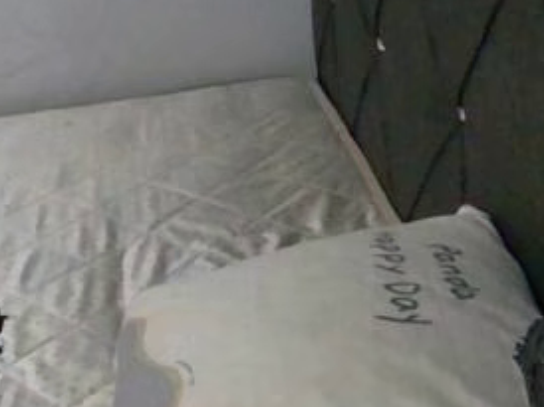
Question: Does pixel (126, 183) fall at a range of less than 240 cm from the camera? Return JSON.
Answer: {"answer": true}

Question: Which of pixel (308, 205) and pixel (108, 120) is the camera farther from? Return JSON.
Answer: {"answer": "pixel (108, 120)"}

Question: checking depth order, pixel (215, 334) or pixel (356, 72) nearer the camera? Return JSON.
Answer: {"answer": "pixel (215, 334)"}

